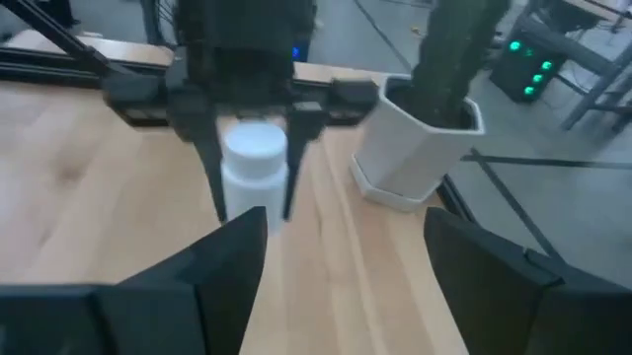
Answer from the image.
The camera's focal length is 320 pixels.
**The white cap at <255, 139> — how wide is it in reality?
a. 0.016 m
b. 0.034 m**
b

